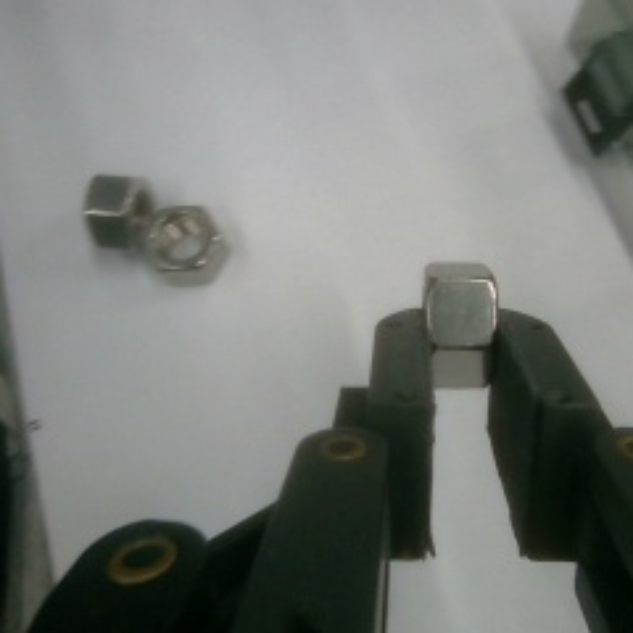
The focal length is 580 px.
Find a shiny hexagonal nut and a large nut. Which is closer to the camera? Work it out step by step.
Shiny hexagonal nut: at (183, 238), depth ≈ 17.2 cm
Large nut: at (462, 296), depth ≈ 9.4 cm
Comparison: 9.4 < 17.2
Closer: large nut
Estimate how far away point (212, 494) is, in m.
0.156
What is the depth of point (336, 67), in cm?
19.8
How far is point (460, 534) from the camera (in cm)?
15.7
